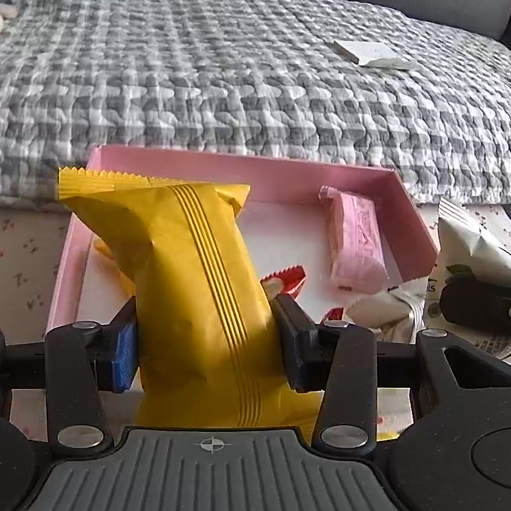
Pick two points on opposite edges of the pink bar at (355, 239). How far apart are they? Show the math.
Actual size ~ 4.0 cm
Endpoints: (328, 243), (380, 236)
Size in the image = sqrt((380 - 328)**2 + (243 - 236)**2) = 52 px
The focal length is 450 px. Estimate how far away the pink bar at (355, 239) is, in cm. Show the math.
Distance = focal length * actual size / size in the image = 450 * 4.0 / 52 = 34.6 cm
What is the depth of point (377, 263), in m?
0.31
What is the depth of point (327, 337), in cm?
10.4
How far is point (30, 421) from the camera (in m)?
0.21
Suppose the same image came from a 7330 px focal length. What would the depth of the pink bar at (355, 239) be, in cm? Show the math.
Distance = focal length * actual size / size in the image = 7330 * 4.0 / 52 = 563.8 cm
